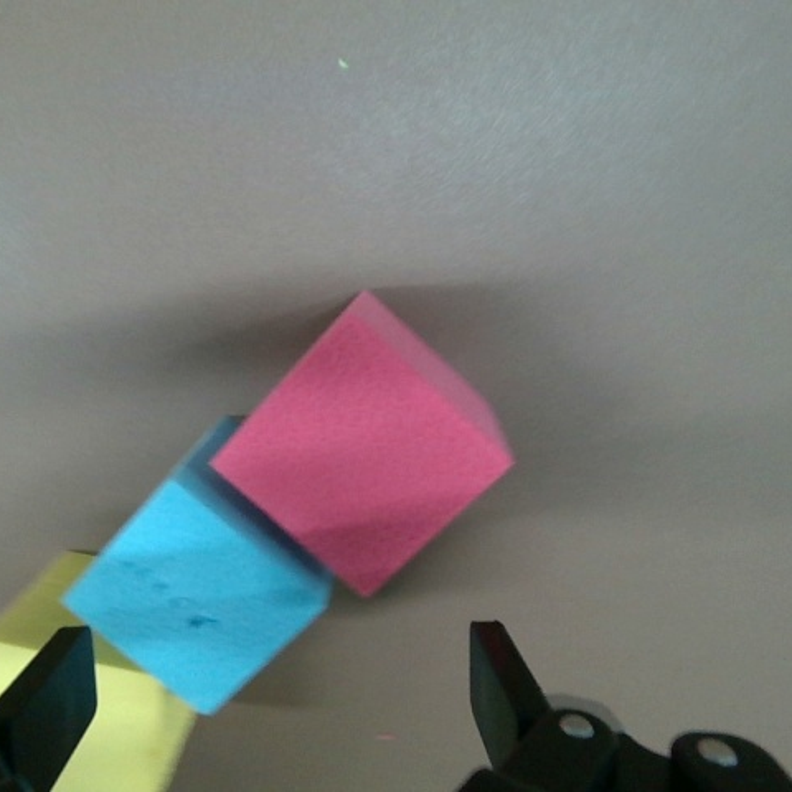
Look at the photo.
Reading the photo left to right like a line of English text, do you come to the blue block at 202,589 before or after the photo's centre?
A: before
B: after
A: before
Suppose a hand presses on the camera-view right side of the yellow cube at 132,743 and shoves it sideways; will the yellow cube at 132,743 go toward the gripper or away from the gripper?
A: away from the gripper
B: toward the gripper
A: away from the gripper
